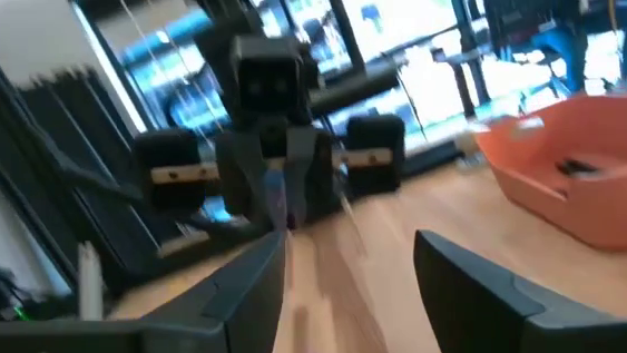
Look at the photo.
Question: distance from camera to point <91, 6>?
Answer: Roughly 3209 mm.

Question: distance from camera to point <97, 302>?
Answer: Roughly 557 mm.

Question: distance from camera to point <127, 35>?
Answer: Roughly 3280 mm.

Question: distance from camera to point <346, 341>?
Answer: Roughly 319 mm.

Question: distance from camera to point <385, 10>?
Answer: Roughly 3351 mm.

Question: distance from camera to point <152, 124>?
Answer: Roughly 3489 mm.

